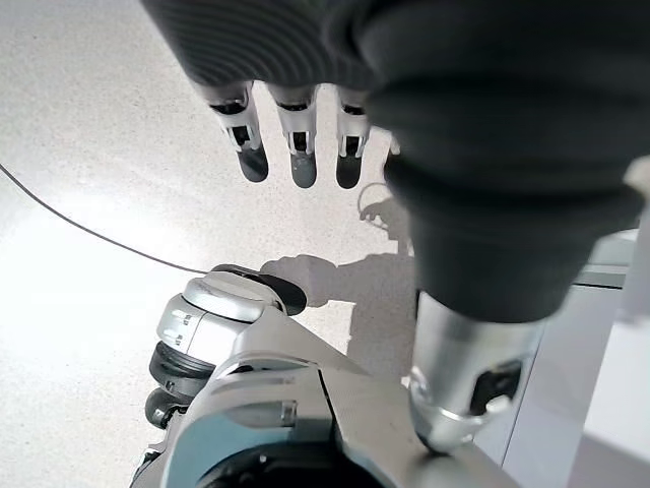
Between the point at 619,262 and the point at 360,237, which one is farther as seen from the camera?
the point at 360,237

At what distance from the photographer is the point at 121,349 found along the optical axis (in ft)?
1.963

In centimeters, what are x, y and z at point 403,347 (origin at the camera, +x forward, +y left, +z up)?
(74.8, -20.5, -19.0)

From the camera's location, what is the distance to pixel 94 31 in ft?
1.977

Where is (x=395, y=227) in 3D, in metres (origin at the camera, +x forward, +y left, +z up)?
(0.748, -0.186, 0.099)

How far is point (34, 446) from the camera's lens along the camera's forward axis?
1.846 feet

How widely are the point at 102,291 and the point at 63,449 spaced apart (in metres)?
0.296

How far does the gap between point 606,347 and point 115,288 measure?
0.852 metres

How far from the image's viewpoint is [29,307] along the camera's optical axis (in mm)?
570

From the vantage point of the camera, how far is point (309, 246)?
0.713m

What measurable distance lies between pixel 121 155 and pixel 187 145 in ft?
0.401

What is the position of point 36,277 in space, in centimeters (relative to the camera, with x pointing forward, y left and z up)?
(57.4, 51.7, -1.7)

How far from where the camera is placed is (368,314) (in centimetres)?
73.5

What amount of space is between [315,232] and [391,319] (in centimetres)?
27.8

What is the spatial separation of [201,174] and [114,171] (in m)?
0.157

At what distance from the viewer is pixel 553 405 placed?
1.736ft

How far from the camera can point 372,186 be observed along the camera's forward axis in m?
0.744

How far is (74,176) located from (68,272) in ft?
0.596

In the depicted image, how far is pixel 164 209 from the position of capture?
625 millimetres
